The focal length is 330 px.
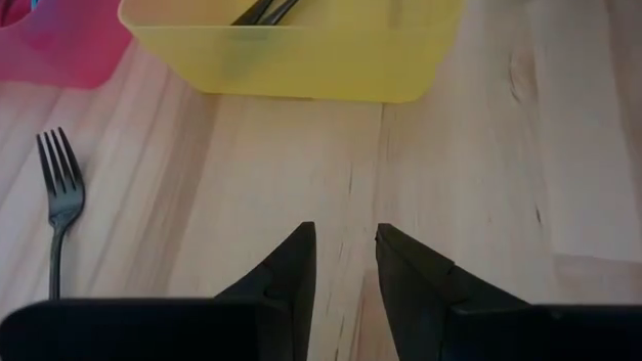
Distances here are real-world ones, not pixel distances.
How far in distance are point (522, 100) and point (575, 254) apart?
93 millimetres

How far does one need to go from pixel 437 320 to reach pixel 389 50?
14.0cm

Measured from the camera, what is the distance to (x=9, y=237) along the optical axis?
0.220 metres

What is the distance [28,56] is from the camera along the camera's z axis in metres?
0.232

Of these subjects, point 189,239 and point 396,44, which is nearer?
point 396,44

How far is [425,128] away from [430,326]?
155 millimetres

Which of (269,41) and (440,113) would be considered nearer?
(269,41)

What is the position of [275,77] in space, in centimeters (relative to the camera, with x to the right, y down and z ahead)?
(-2.8, -6.3, 20.3)

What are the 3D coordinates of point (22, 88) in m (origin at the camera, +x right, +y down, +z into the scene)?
(-0.247, -0.076, 0.274)

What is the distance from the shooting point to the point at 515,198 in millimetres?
178

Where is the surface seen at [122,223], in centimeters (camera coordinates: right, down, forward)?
(-12.7, 2.7, 21.1)

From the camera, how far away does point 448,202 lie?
0.601ft

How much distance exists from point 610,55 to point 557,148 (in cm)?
7.6

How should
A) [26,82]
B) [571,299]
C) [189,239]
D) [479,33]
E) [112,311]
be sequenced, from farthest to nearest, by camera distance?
[26,82] → [479,33] → [189,239] → [571,299] → [112,311]

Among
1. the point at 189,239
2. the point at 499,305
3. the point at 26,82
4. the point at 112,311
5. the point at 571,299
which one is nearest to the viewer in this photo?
the point at 112,311

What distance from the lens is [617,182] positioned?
173mm

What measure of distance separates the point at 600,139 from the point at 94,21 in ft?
1.110

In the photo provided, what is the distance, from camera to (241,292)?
0.061 m

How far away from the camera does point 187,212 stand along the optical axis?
0.206m

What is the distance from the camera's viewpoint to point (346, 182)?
197 millimetres

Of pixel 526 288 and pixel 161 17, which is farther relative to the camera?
pixel 161 17

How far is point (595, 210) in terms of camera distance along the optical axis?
16.9 centimetres

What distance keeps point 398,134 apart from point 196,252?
14.1 cm
